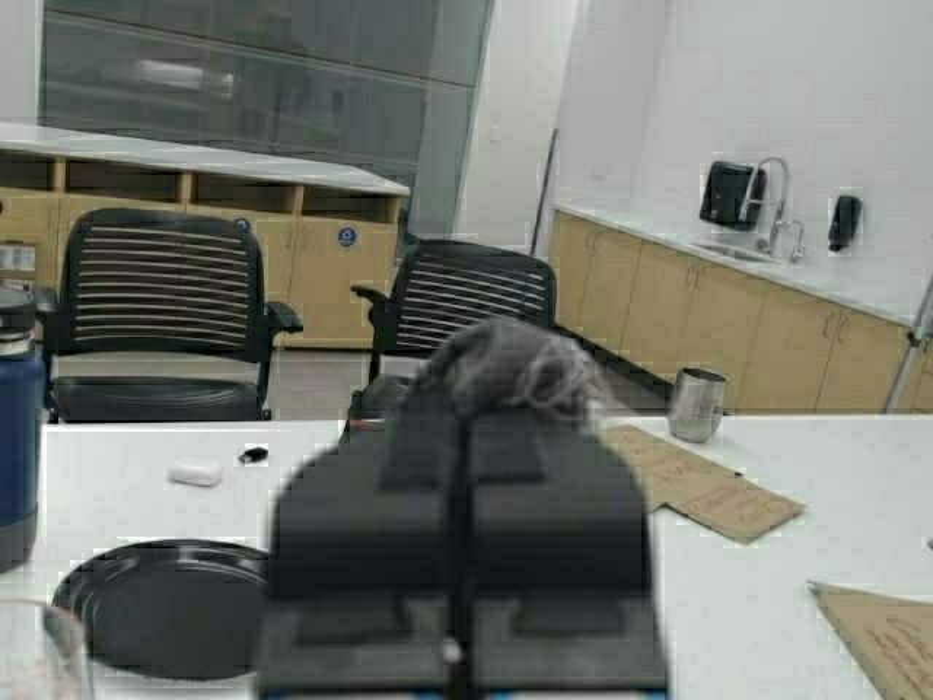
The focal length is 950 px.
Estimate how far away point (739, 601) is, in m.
0.972
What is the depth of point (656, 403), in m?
4.183
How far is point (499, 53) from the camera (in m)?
5.744
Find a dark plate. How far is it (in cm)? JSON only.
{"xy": [169, 608], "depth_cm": 79.5}
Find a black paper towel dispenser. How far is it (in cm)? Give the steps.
Position in the image: (726, 183)
Edge pixels: (726, 225), (740, 166)
Size in pixels = √((740 − 726)² + (225 − 166)²) = 61 px
Actual size ≈ 27.4 cm
Depth = focal length × actual size / size in pixels = 950 × 27.4 / 61 = 426.7 cm
